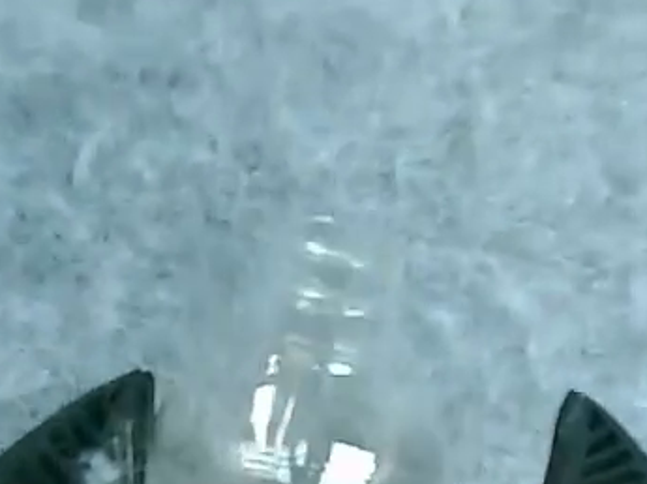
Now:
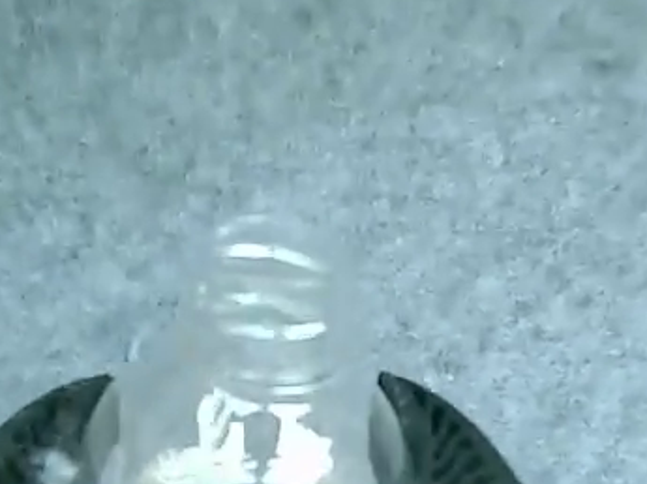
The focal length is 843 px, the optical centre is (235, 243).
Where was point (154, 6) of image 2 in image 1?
out of view
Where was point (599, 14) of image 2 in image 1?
out of view
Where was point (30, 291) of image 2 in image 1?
out of view
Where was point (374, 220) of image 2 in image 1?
out of view
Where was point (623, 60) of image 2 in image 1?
out of view
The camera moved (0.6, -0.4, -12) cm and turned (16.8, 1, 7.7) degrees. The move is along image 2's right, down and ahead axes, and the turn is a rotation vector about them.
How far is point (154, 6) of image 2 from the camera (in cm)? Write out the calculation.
Same point in image 1: out of view, so can't triangulate
Estimated depth ≈ 22.9 cm
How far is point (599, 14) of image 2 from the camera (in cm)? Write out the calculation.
Same point in image 1: out of view, so can't triangulate
Estimated depth ≈ 23.2 cm
